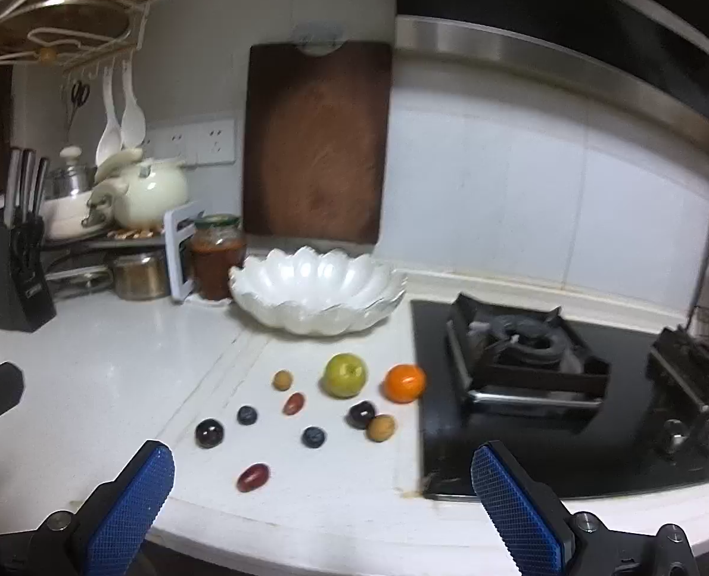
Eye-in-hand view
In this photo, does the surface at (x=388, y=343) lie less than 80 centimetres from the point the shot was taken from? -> Yes
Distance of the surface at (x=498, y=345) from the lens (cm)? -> 41.3 centimetres
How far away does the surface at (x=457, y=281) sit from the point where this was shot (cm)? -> 71.4 centimetres
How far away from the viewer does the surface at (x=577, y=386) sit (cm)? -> 38.4 centimetres
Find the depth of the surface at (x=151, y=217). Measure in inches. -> 23.2 inches
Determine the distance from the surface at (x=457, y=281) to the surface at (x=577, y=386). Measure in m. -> 0.361 metres
